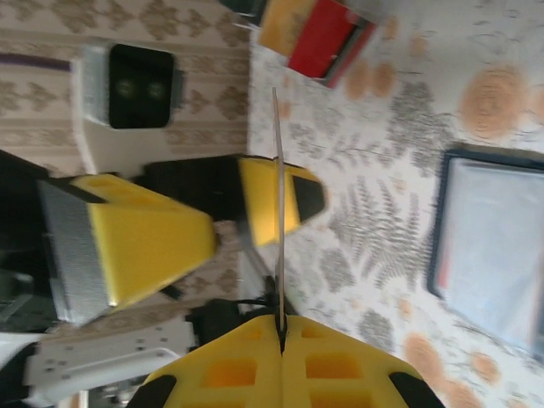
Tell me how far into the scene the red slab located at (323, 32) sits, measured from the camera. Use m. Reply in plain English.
About 0.302 m.

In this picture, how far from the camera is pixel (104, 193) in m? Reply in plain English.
Maybe 0.122 m.

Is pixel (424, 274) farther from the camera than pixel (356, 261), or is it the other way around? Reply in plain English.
Probably pixel (356, 261).

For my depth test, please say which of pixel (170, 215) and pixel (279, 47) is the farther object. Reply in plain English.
Pixel (279, 47) is deeper.

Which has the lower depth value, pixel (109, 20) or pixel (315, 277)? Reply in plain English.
Pixel (315, 277) is nearer.

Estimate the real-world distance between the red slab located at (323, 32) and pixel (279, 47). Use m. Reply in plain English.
About 0.056 m, straight-line.

